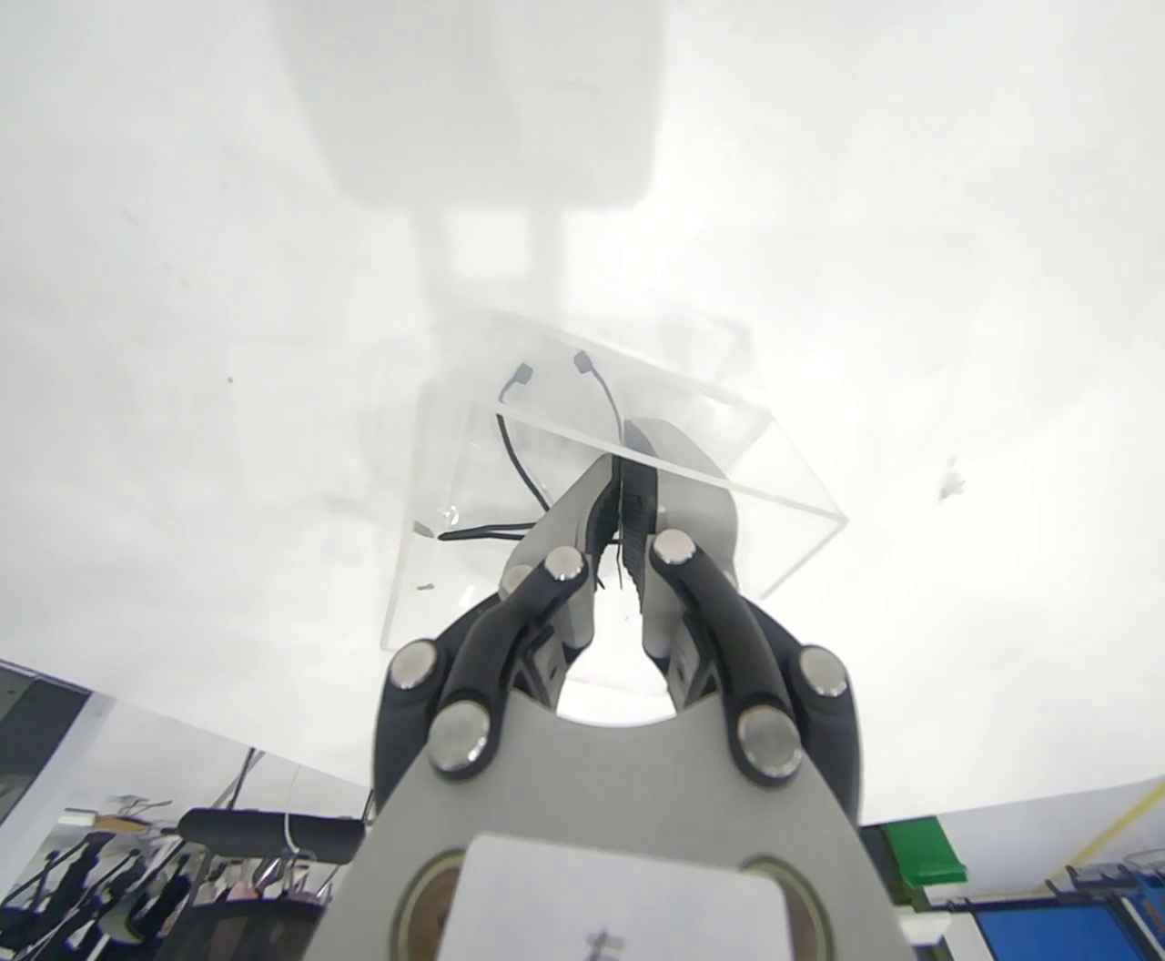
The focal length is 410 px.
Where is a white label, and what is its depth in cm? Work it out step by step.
Position in the image: (528, 899)
Opposite edges: (454, 897), (783, 897)
Apparent size = 783 − 454 = 329 px
True size ≈ 3.4 cm
Depth = focal length × true size / apparent size = 410 × 3.4 / 329 = 4.2 cm
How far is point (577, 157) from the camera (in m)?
0.083
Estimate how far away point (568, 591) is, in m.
0.081
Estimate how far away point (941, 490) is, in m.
0.139
